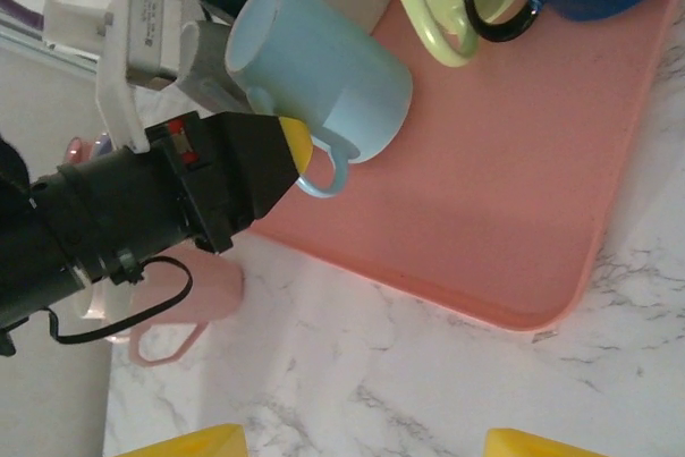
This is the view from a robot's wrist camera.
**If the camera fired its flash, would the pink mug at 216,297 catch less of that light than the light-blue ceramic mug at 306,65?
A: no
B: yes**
B

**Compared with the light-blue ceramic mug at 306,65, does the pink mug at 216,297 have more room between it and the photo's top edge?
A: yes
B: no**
A

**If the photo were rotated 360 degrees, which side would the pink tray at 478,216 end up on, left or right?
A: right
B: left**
A

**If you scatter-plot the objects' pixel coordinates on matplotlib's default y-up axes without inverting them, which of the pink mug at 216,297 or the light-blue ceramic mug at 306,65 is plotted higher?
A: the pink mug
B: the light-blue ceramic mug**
A

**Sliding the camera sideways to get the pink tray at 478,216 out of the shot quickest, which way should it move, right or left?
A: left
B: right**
A

